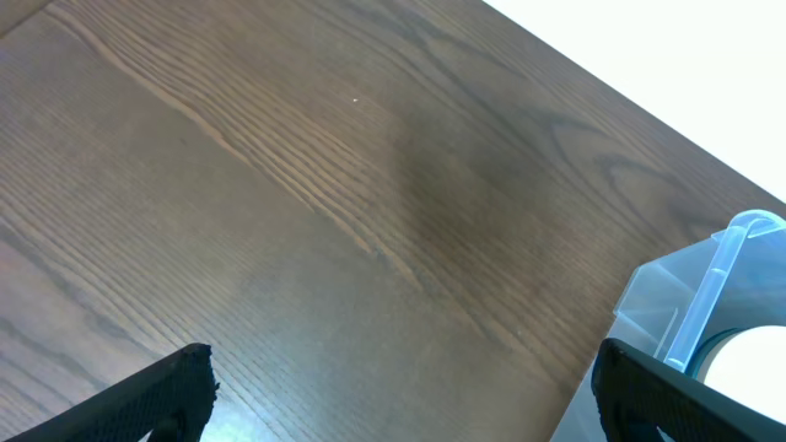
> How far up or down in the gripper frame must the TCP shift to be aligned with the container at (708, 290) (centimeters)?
10.0 centimeters down.
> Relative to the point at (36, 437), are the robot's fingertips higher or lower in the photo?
Higher.
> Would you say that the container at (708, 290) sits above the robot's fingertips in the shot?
Yes.
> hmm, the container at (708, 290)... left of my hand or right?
Right.
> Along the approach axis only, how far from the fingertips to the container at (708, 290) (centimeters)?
About 16.7 centimeters.
